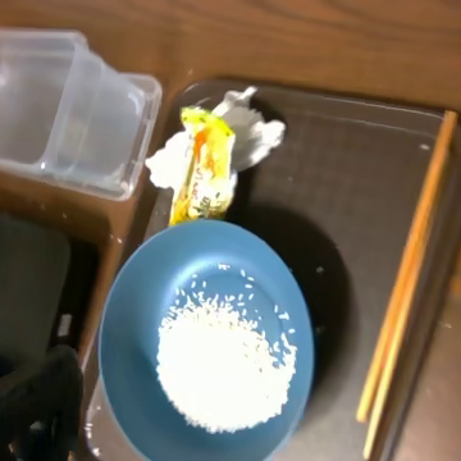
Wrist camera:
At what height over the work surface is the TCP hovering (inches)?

9.5 in

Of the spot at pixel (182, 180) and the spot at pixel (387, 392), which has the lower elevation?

the spot at pixel (387, 392)

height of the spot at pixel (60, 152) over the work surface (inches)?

3.5 in

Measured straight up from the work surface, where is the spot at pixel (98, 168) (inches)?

1.4 in

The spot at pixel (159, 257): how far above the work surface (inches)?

1.3 in

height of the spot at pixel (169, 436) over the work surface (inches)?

0.9 in

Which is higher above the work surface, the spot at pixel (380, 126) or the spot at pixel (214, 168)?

the spot at pixel (214, 168)

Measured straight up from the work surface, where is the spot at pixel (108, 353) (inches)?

1.6 in

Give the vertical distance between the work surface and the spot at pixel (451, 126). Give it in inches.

0.7 in

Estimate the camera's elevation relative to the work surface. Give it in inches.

13.1 in

